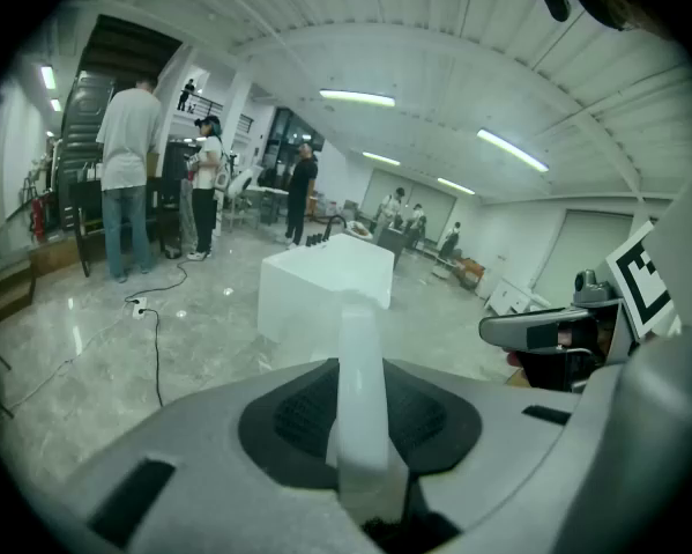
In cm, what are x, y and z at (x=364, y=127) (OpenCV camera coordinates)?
(42.6, -360.9, 344.2)

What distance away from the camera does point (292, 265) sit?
45.08 inches

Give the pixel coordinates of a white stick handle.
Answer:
[359, 411]

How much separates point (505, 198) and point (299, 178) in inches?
222.22

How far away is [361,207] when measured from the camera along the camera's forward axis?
6162 mm

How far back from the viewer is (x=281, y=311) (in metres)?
1.036

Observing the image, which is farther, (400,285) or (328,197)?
(328,197)

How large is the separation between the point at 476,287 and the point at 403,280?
2.439 m

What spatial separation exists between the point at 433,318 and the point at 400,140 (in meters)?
4.147

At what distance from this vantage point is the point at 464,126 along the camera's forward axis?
1997 mm

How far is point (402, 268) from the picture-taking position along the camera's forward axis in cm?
377.2

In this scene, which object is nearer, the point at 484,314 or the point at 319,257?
the point at 319,257

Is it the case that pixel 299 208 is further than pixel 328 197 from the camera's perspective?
No

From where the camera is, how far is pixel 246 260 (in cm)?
202.1

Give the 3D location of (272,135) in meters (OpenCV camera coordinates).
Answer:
(-3.681, -6.915, 6.847)

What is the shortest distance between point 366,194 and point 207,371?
21.174 ft

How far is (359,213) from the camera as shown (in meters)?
6.248

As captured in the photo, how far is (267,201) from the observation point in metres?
3.568
